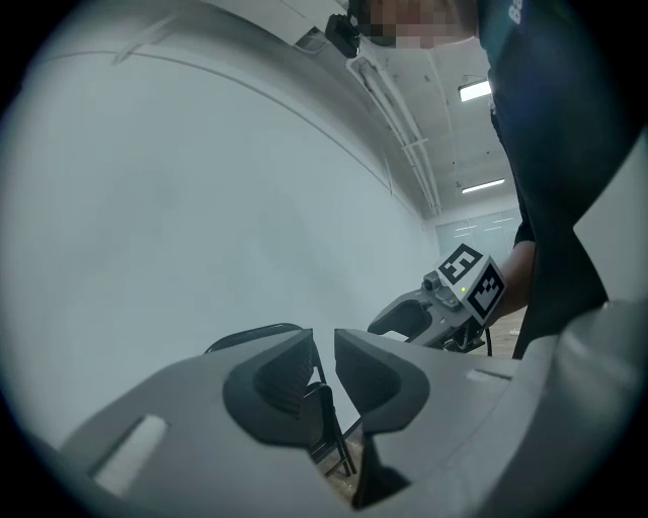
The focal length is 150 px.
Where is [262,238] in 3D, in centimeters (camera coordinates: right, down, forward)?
(-20.9, -5.8, 51.4)

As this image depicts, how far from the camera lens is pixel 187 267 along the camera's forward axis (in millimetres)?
343

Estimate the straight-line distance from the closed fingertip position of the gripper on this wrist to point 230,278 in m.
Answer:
0.427

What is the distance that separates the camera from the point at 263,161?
0.542 meters

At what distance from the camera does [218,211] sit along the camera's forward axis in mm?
415

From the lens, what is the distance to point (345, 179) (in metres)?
0.971

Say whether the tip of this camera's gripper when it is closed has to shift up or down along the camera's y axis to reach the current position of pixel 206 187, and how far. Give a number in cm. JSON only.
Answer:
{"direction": "up", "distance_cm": 26.3}

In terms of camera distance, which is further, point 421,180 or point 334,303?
point 421,180

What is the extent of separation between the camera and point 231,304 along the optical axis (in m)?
0.415

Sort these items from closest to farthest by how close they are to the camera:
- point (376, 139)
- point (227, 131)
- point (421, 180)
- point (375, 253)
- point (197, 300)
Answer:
1. point (197, 300)
2. point (227, 131)
3. point (375, 253)
4. point (376, 139)
5. point (421, 180)

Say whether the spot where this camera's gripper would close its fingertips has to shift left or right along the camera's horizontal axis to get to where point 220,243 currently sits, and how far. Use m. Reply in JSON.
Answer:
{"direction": "left", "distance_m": 0.317}

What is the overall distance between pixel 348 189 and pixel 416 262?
6.028ft

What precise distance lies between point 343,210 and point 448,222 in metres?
4.371

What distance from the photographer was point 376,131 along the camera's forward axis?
1.872 meters

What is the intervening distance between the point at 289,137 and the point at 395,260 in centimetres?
135.0

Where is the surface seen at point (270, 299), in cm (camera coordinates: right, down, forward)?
(-18.0, 15.8, 50.7)

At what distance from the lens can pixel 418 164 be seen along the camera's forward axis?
182.6 cm

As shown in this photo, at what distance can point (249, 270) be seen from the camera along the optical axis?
0.470 m

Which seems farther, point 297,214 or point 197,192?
point 297,214

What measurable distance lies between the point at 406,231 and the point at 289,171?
6.036ft

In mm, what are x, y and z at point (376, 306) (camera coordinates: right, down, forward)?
(383, 368, 1029)

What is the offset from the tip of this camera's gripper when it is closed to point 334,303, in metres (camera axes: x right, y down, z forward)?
(0.052, 0.184, 0.620)

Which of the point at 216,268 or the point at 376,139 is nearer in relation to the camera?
the point at 216,268

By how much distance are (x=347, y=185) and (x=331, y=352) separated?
1.000m

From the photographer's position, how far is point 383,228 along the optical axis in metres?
1.306

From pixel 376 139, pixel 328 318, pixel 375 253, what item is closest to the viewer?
pixel 328 318

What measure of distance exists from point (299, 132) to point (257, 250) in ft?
2.299
